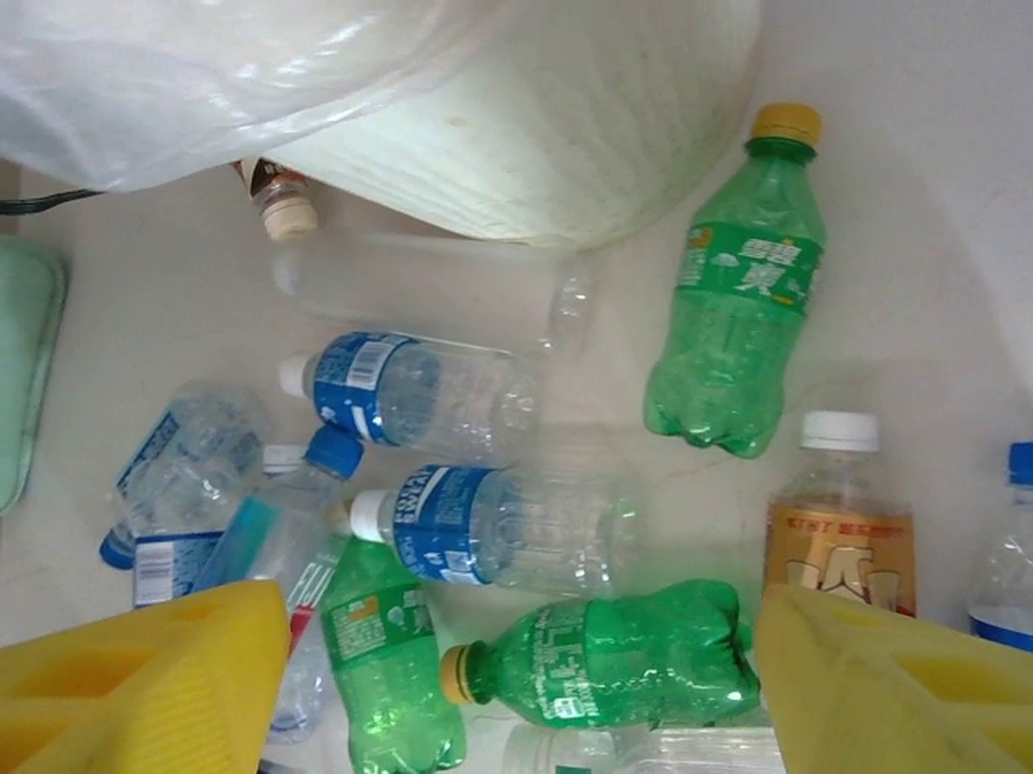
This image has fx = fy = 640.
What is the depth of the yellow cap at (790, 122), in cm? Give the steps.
Actual size ~ 2.8 cm
Endpoints: (756, 118), (820, 126)
Size in the image = sqrt((820 - 756)**2 + (126 - 118)**2) = 64 px
Depth = focal length * actual size / size in the image = 640 * 2.8 / 64 = 28.0 cm
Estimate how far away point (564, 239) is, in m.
0.335
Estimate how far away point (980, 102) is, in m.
0.288
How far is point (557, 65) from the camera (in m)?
0.180
